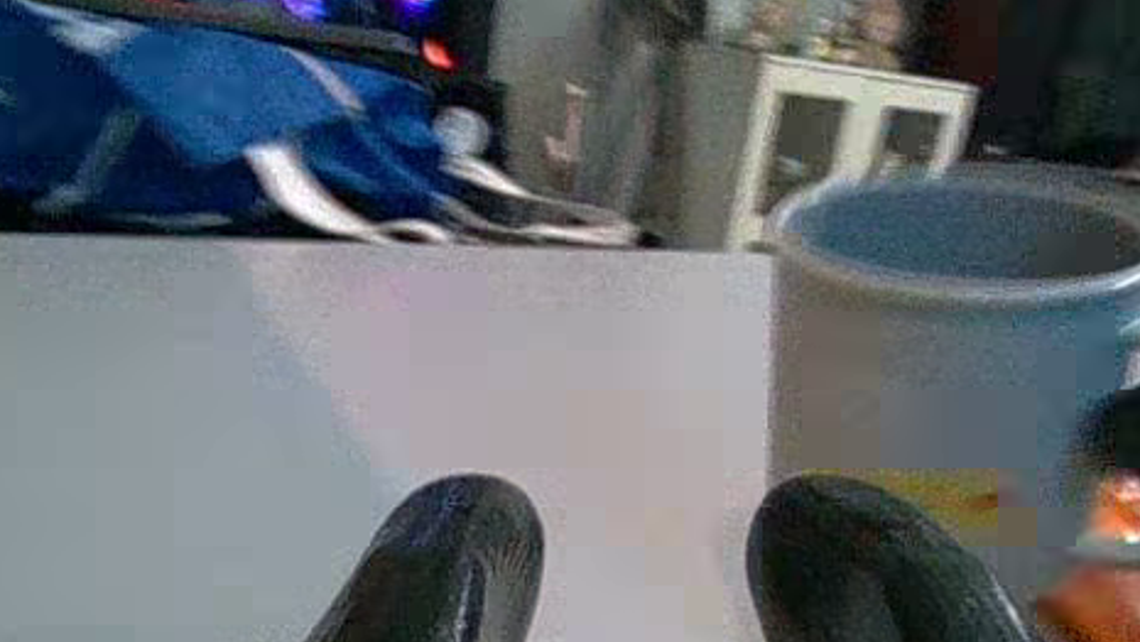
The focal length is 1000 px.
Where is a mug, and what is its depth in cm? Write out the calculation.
Location: (962, 312)
Edge pixels: (774, 396), (1122, 380)
Size in pixels = √((1122 - 774)² + (396 - 380)²) = 348 px
Real size ≈ 7.3 cm
Depth = focal length · real size / size in pixels = 1000 · 7.3 / 348 = 21.0 cm
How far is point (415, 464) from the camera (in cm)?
39.1
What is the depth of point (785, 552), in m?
0.096
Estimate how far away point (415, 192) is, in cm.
85.6
